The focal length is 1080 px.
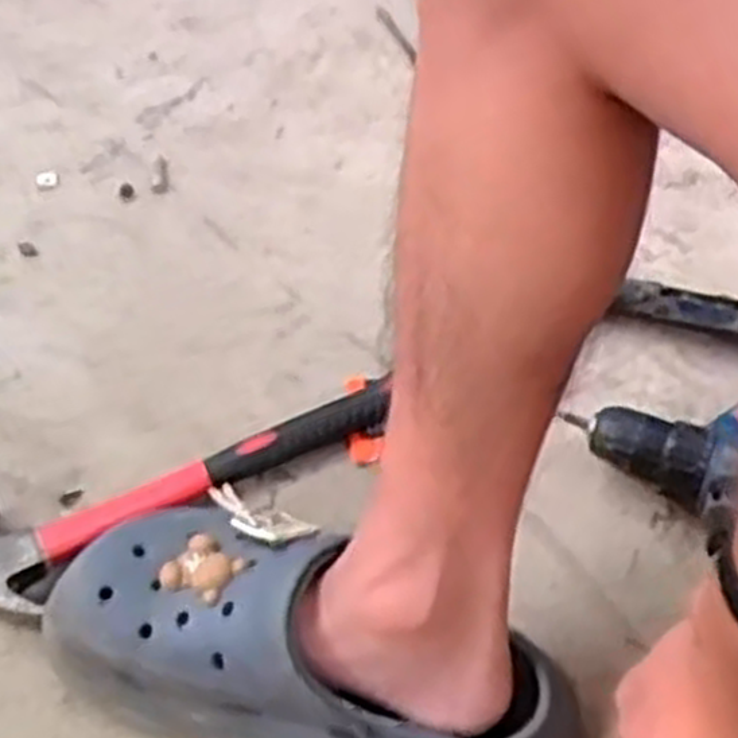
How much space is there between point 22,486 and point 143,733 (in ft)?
0.60

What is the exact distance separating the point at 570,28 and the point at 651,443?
32.6 centimetres

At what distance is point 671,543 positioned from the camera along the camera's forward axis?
63.9 cm

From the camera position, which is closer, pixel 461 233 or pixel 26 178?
pixel 461 233

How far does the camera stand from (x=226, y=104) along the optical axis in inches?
35.90

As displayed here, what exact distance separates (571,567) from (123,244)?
411 mm

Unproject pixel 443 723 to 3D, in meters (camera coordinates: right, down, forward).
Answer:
(0.038, 0.171, 0.554)

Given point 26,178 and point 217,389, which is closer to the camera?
point 217,389

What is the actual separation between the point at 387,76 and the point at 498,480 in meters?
0.56

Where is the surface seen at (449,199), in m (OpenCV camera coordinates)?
(0.031, -0.066, 0.416)

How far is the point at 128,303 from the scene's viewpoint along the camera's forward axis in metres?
0.79

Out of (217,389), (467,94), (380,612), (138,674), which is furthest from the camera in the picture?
(217,389)

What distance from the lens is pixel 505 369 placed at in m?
0.45

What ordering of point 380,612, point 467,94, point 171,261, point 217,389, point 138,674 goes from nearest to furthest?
point 467,94 → point 380,612 → point 138,674 → point 217,389 → point 171,261

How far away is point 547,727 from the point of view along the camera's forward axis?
1.825 ft

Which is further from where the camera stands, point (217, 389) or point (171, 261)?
point (171, 261)

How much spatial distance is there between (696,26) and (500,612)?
29.9 cm

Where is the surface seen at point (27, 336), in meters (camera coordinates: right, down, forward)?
(-0.232, -0.025, 0.767)

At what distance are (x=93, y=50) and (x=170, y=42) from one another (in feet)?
0.22

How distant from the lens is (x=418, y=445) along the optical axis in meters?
0.48

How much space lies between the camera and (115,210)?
2.751ft

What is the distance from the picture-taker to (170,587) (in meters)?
0.58

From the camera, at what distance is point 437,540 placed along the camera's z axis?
50.1cm
